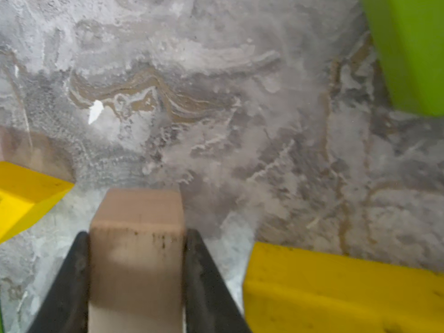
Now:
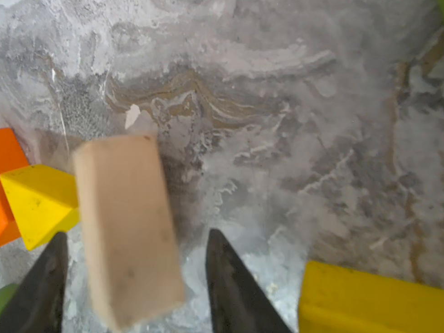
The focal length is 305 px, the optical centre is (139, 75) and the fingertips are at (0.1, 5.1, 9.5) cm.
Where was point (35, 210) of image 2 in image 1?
out of view
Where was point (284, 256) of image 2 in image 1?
[234, 239]
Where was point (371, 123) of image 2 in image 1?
[308, 116]
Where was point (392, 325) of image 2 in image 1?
[319, 292]
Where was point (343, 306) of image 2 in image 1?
[281, 279]
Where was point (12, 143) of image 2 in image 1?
out of view
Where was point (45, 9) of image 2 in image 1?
[8, 4]
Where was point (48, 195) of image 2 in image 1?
[10, 192]
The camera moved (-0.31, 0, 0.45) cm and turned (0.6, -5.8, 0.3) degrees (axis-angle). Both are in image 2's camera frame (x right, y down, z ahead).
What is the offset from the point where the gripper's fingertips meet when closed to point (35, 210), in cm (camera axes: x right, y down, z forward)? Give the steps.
Match in image 1: out of view, so can't triangulate
Depth ≈ 14.8 cm
Right of the camera ≈ -5.1 cm
Down from the camera ≈ 6.1 cm
Offset = (right, down, depth) − fingertips = (-5.1, 6.1, 14.8) − (0.1, 5.1, 9.5) = (-5.2, 1.0, 5.3) cm
Would closing now pinch that exact spot? no
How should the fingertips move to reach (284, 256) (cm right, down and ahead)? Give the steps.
Match in image 1: (234, 239)
Lens distortion: small
Corrected for the turn = (234, 239) rotated by (-0.6, 5.8, -0.3) degrees = (271, 249)
Disparity in x = 271 − 284 = -13 px
Pixels from centre = 271 − 139 = 132 px
Depth = (focal length × move right − pixels from centre × move ahead) / disparity = (305 × (-0.31) − 132 × 0.45) / (-13) = (-94.55 − 59.4) / (-13) = -153.95 / (-13) = 11.8 cm
Right of the camera ≈ 5.6 cm
Down from the camera ≈ 6.6 cm
Offset = (right, down, depth) − fingertips = (5.6, 6.6, 11.8) − (0.1, 5.1, 9.5) = (5.5, 1.5, 2.3) cm
Would closing now pinch that exact spot? no
